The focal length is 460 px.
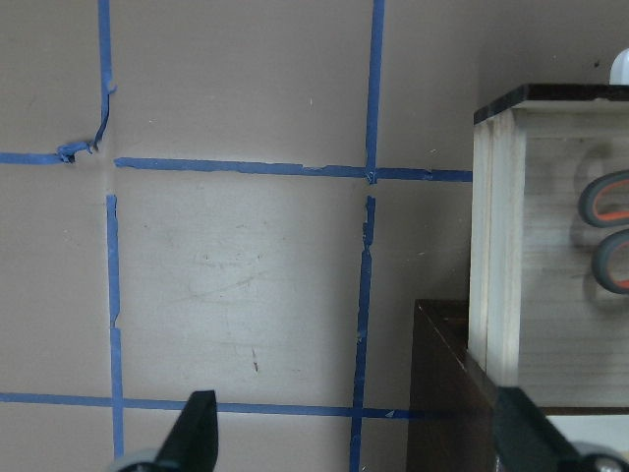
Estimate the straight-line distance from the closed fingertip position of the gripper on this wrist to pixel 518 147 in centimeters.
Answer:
17.5

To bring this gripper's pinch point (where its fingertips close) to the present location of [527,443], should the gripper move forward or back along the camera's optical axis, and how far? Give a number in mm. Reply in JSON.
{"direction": "back", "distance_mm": 37}

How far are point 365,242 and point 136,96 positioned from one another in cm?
24.7

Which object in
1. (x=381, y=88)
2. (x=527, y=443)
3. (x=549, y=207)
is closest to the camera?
(x=527, y=443)

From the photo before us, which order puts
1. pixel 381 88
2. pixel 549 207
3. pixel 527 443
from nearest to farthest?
pixel 527 443
pixel 549 207
pixel 381 88

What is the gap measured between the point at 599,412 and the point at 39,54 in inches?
21.00

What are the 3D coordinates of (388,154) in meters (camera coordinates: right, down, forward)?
(0.065, -0.076, 0.416)

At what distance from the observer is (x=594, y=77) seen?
0.404 m

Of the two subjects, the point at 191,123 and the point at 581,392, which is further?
the point at 191,123

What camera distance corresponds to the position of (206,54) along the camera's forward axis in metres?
0.404

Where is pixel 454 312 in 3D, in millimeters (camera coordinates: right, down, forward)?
(121, 66, 403)

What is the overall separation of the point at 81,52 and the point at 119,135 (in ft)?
0.256

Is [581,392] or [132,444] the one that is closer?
[581,392]

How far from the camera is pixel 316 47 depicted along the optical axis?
1.320 feet

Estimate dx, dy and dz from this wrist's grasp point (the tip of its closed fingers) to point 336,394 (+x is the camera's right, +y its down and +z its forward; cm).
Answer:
(0.7, 9.9, 29.4)

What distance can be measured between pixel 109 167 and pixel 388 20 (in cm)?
28.4

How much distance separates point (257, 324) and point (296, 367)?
58mm

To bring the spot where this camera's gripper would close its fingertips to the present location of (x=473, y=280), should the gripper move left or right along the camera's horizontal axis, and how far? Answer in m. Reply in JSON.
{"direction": "right", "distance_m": 0.095}

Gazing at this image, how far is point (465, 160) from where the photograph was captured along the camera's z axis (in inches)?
16.42

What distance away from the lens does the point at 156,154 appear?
1.373ft

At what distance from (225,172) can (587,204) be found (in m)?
0.292

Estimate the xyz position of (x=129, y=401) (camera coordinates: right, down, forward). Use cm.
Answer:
(-18.9, 16.5, 45.7)

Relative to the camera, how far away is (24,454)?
46.8 cm

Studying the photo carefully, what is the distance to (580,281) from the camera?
0.311m

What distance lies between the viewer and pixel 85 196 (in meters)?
0.425

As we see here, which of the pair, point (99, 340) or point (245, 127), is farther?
point (99, 340)

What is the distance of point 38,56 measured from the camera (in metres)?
0.406
